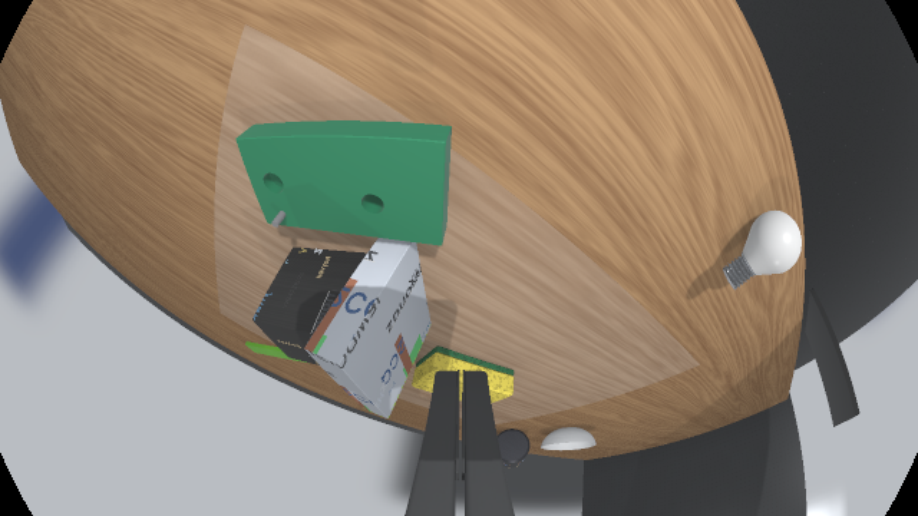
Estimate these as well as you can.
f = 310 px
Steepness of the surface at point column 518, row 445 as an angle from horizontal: 90°
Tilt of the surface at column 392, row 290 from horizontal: 79°
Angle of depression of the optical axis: 42°
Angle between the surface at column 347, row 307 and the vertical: 0°
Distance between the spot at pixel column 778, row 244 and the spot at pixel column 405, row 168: 19.3 cm
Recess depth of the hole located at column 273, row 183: 0.6 cm
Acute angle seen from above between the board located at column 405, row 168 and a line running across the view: 3°
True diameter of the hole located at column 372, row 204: 1.1 cm
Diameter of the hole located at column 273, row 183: 1.3 cm
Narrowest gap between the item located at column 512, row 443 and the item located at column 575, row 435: 2.0 cm
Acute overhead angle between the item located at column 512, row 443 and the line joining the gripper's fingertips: 82°
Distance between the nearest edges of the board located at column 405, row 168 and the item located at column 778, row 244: 16.7 cm
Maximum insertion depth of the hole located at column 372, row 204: 1.2 cm
